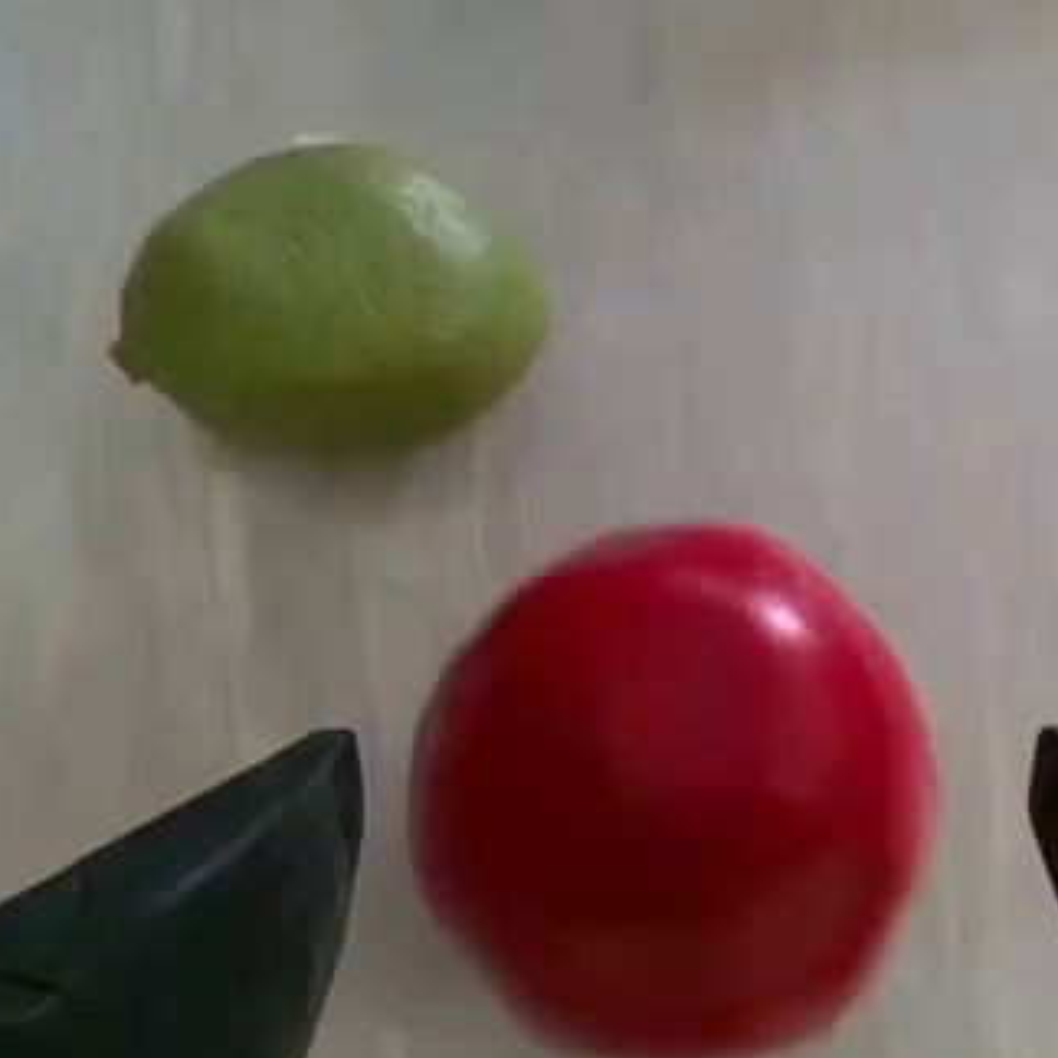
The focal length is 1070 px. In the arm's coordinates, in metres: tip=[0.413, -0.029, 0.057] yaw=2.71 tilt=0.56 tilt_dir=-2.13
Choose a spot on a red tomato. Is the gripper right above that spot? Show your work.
Red tomato: pixel (673, 787)
Going straight down, the gripper lands at: (701, 775)
Gap right in the image ≈ -0.004 m
Gap up in the image ≈ -0.002 m
Image right, in the arm's axes = (cos(yaw), sin(yaw)) = (cos(2.71), sin(2.71)) = (-0.908, 0.418)
Image up, in the arm's axes = (-sin(yaw), cos(yaw)) = (-0.418, -0.908)
Move = gap right * image right + gap up * image up = -0.004 * (-0.908, 0.418) + (-0.002) * (-0.418, -0.908) = (0.004, 0.000) m
New position = tip + move = (0.413, -0.029) + (0.004, 0.000) = (0.417, -0.029) m
Distance to move = sqrt(0.004^2 + 0.000^2) = 0.004 m
Lined up (within 0.02 m)? 0.004 < 0.02, so yes
